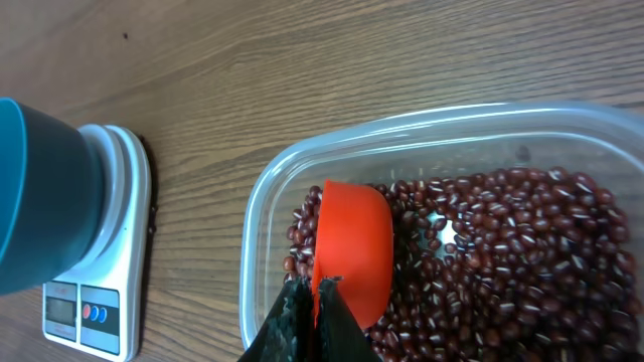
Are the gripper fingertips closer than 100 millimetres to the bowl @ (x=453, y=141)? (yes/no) yes
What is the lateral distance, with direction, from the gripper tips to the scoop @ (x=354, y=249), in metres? right: 0.013 metres
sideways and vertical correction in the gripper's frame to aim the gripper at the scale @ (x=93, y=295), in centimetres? left: 21.3 centimetres, down: 15.3 centimetres
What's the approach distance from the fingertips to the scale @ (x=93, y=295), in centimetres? 15.7 centimetres
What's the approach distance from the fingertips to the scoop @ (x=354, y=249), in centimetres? 2.7 centimetres
